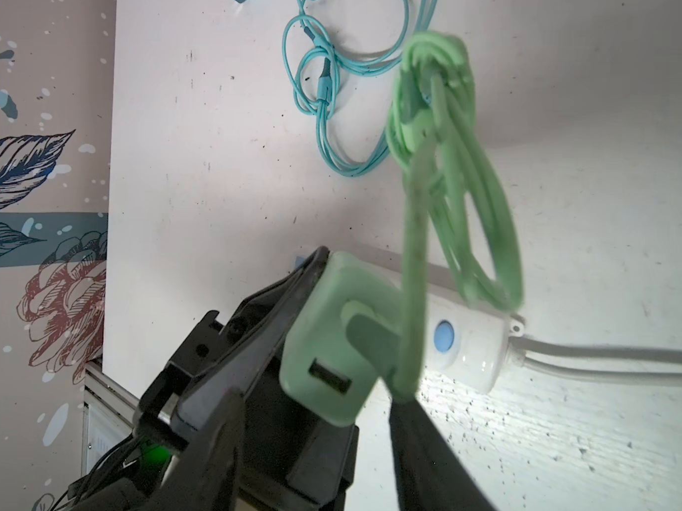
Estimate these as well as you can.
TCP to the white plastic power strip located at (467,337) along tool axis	0.10 m.
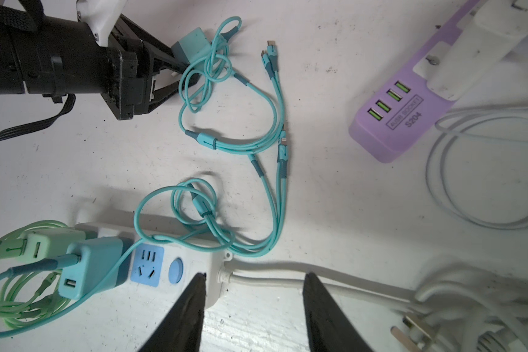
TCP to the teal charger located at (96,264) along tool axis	0.06 m.
